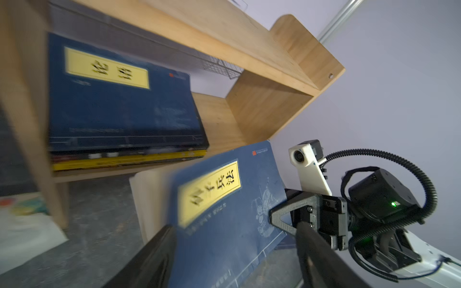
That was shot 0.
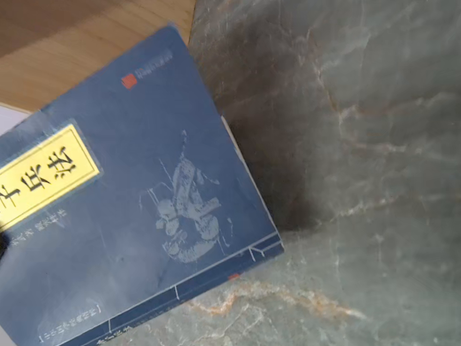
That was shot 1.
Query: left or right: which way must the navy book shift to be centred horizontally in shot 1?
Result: Right
